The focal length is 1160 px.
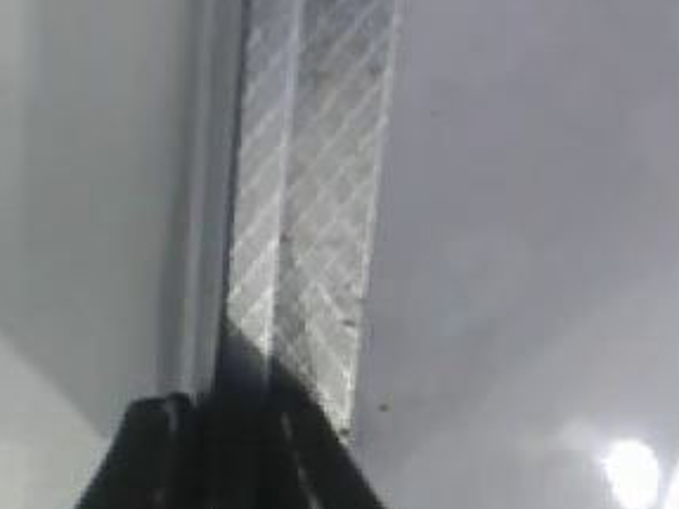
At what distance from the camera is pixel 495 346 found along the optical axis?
0.464 ft

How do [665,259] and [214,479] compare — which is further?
[665,259]

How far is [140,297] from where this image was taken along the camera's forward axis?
0.12 m

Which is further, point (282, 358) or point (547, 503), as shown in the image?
point (547, 503)

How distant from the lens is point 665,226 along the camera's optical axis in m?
0.14

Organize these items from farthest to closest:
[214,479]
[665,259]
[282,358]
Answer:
[665,259] → [282,358] → [214,479]

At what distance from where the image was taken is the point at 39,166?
113 mm

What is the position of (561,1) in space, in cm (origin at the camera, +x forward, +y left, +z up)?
(12.7, -2.4, 2.7)

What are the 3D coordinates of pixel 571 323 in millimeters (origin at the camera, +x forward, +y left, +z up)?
(144, -27, -8)

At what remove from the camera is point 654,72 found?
0.439ft

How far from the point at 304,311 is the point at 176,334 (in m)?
0.01

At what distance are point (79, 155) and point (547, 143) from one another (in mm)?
53

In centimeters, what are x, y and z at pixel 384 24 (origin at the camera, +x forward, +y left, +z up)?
(11.8, -0.5, 2.3)

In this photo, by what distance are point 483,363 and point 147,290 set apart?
0.139 feet

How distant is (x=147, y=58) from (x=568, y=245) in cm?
5.5

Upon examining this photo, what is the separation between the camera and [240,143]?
11.5 cm

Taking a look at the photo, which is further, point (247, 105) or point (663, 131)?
point (663, 131)

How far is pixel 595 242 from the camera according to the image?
140 millimetres

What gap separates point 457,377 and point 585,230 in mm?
23

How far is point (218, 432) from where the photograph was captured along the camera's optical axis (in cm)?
11.3

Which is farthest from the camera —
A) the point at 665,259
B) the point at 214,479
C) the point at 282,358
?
the point at 665,259

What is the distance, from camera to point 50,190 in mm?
114

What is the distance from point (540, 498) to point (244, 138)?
0.07 m
